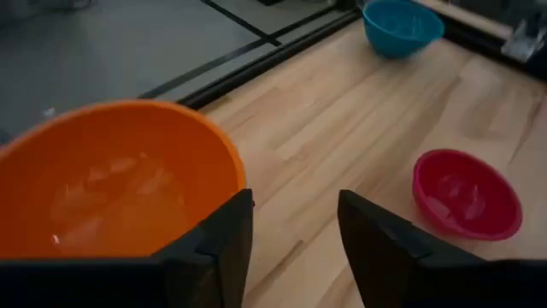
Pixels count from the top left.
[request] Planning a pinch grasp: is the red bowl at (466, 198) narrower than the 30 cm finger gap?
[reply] Yes.
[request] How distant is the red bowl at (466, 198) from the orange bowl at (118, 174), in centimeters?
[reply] 41.3 cm.
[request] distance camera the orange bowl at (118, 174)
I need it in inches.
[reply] 12.0 in.
